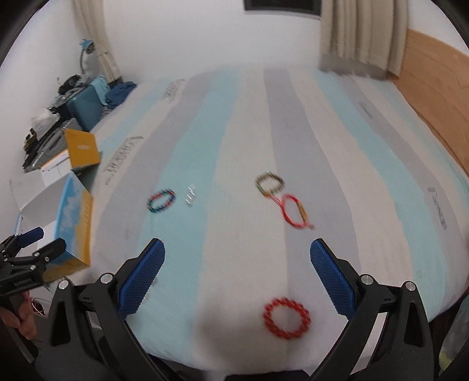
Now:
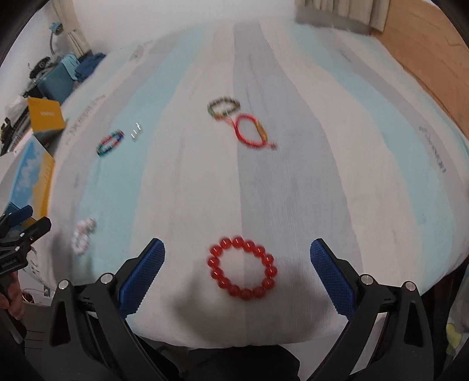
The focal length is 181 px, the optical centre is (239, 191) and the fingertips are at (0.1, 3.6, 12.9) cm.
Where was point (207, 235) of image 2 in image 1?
[262, 297]
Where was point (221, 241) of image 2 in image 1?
[273, 302]
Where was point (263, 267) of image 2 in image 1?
[300, 317]
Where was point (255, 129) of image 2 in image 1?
[297, 211]
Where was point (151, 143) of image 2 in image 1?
[208, 212]
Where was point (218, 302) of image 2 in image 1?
[268, 341]
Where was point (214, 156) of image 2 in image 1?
[266, 233]
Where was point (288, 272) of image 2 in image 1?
[318, 320]
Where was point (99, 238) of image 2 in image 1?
[161, 292]
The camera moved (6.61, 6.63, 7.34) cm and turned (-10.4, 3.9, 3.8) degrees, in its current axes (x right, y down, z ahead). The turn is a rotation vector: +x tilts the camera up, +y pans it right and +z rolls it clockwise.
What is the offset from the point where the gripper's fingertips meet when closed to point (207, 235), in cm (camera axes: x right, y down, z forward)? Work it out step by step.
Same point in image 1: (262, 297)
Lens distortion: too large to triangulate
Depth by eye ≈ 20.4 cm
Right of the camera ≈ -3.8 cm
Down from the camera ≈ 5.1 cm
Offset = (right, down, depth) - fingertips = (-3.8, 5.1, 20.4) - (0.1, 3.6, 12.9) = (-3.9, 1.5, 7.5) cm
Would the fingertips close on that exact spot? no
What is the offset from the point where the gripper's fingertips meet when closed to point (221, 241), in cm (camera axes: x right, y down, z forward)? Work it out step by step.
Same point in image 1: (273, 302)
Lens distortion: too large to triangulate
Depth by eye ≈ 20.0 cm
Right of the camera ≈ -2.1 cm
Down from the camera ≈ 5.8 cm
Offset = (right, down, depth) - fingertips = (-2.1, 5.8, 20.0) - (0.1, 3.6, 12.9) = (-2.2, 2.2, 7.1) cm
Would the fingertips close on that exact spot? no
